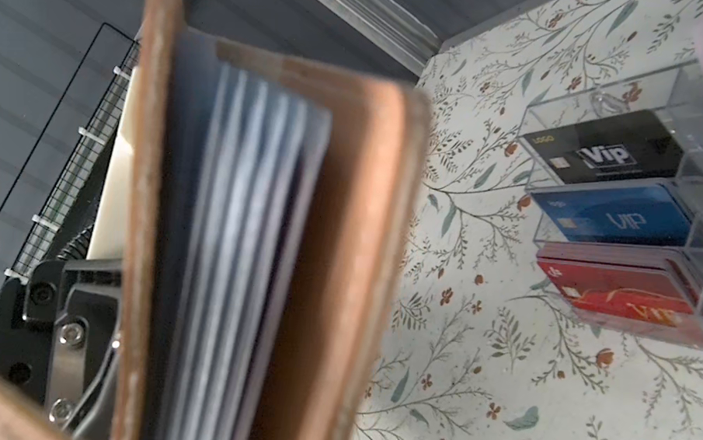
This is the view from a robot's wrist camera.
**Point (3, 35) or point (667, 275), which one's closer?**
point (667, 275)

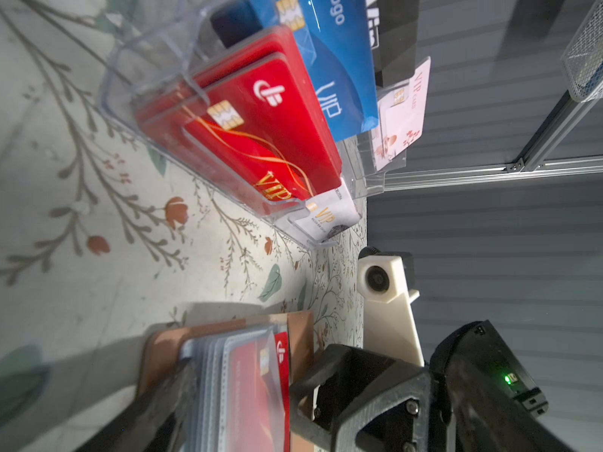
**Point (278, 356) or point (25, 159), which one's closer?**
point (25, 159)

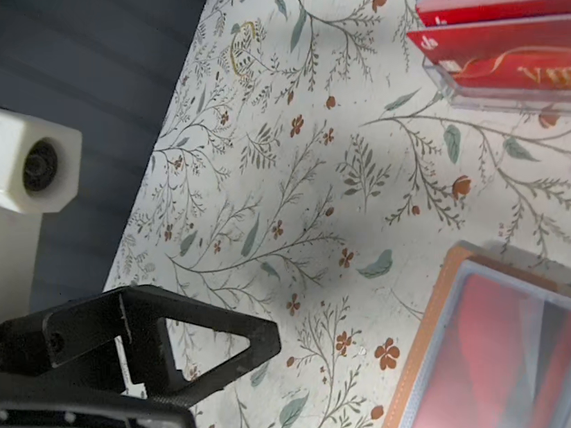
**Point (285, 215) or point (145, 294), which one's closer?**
point (145, 294)

